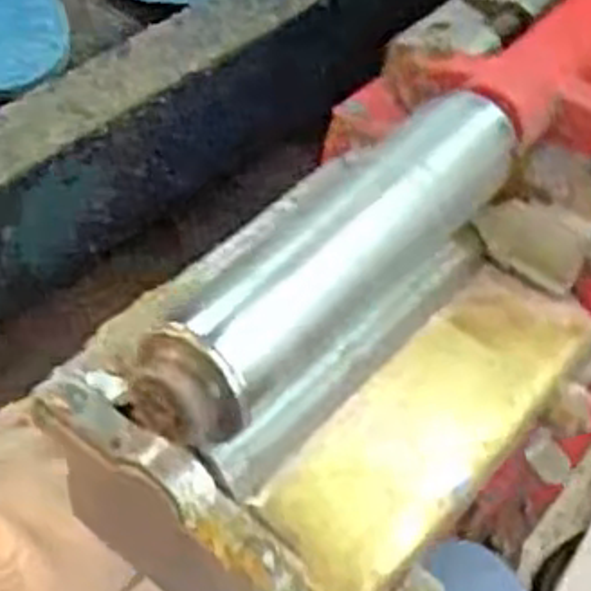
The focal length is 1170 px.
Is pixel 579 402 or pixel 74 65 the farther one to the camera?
pixel 74 65

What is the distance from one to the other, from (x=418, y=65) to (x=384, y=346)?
12.4 cm

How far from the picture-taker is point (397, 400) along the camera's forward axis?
393mm

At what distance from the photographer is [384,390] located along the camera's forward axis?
0.396 meters

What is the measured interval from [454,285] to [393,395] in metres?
0.057

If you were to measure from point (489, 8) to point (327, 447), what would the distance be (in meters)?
0.228

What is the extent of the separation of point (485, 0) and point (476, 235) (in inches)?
5.12

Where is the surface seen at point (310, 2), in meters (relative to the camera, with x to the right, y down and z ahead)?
(0.009, -0.174, 0.692)

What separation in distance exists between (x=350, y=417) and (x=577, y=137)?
0.470 ft

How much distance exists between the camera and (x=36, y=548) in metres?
0.481

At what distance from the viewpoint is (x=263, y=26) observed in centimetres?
67.1

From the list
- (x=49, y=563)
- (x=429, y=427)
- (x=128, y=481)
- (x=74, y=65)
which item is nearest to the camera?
(x=128, y=481)

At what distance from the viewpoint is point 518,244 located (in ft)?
1.407

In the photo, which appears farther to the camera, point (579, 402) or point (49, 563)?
point (49, 563)

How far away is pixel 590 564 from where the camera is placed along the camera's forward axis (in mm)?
588

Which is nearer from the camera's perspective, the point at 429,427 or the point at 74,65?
the point at 429,427

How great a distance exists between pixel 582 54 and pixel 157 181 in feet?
0.885

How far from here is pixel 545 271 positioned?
1.406 feet

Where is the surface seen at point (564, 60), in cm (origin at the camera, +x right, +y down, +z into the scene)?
(10.5, -9.2, 46.1)

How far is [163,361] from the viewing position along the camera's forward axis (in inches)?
12.46

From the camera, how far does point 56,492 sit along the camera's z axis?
503 mm

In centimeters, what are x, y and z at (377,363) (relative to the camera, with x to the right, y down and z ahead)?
(2.8, 2.3, 40.1)

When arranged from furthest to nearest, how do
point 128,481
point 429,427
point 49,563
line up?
point 49,563
point 429,427
point 128,481
